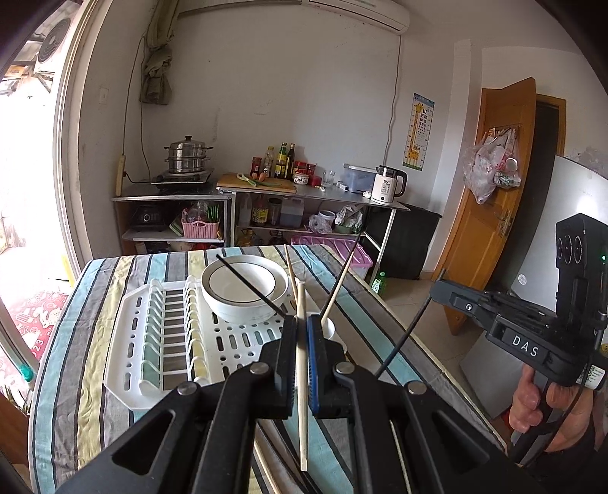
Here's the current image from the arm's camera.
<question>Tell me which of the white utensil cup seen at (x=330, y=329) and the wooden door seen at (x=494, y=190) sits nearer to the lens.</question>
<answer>The white utensil cup.</answer>
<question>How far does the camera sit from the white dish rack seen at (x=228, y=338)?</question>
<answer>About 0.37 m.</answer>
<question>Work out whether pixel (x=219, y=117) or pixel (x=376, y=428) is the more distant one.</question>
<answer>Pixel (x=219, y=117).</answer>
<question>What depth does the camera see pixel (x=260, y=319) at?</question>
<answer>About 0.37 m.</answer>
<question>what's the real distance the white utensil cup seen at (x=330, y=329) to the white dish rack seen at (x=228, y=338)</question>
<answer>About 0.17 m.</answer>
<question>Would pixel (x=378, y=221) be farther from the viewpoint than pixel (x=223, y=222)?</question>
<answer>Yes.</answer>
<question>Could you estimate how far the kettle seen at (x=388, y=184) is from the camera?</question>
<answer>About 1.32 m.</answer>
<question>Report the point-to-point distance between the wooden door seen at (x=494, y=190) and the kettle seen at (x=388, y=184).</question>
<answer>About 0.84 m.</answer>
